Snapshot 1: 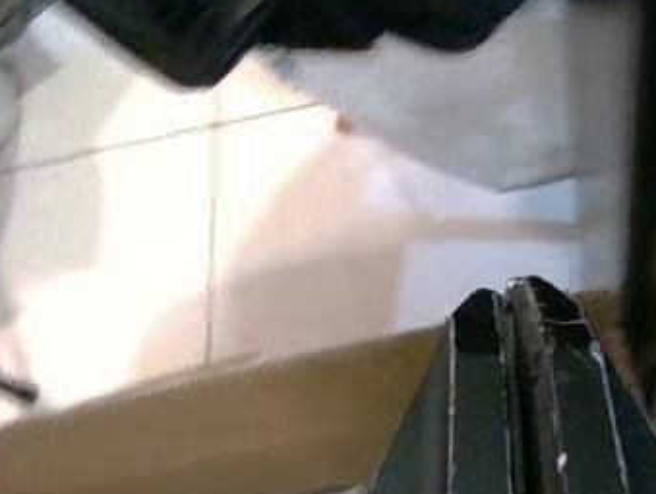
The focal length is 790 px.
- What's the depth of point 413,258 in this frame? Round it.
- 34 in
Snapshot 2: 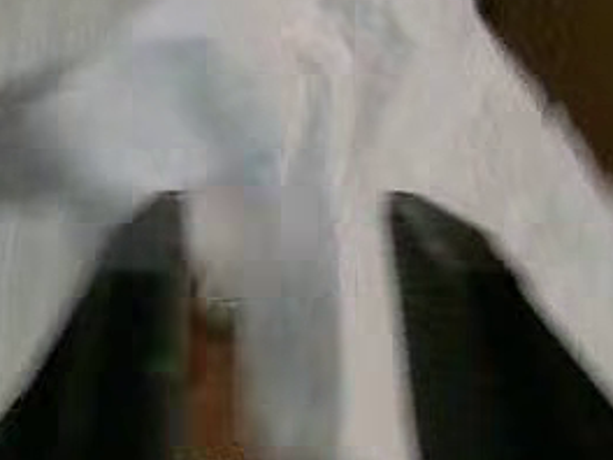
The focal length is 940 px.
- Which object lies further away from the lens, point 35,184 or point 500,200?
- point 35,184
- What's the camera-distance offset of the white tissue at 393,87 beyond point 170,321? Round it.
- 3 in
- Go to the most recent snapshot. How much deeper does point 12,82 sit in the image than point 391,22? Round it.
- 17 in
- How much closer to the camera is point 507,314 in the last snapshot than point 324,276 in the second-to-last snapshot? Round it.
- 32 in
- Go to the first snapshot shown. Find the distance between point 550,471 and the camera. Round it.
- 3 in
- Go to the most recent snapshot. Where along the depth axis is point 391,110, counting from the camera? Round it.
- 7 in
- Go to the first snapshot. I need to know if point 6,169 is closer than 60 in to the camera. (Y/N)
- Y
